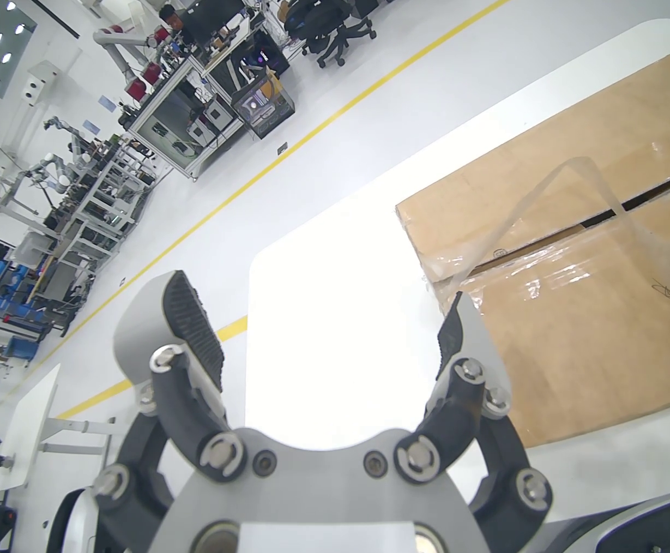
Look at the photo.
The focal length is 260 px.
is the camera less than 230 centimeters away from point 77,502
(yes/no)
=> yes
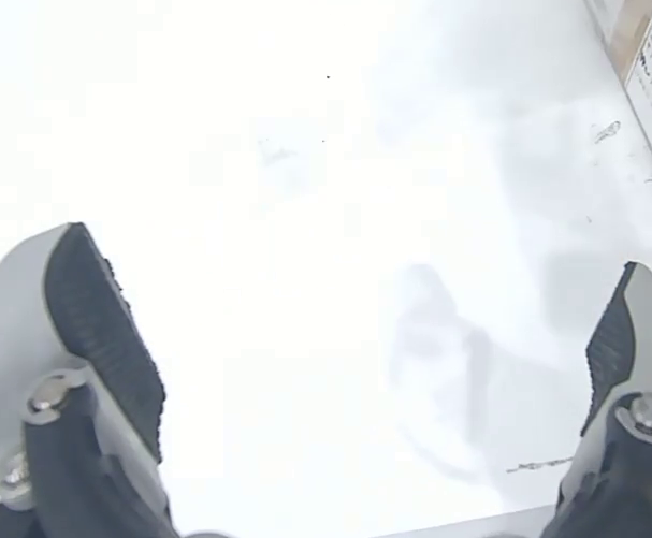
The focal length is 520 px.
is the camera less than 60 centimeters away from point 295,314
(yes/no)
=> yes
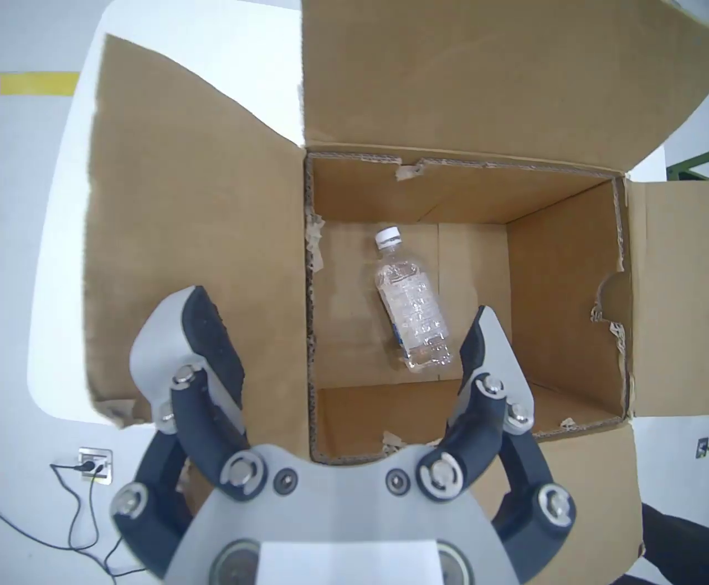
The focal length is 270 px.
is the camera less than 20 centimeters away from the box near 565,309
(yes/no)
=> no
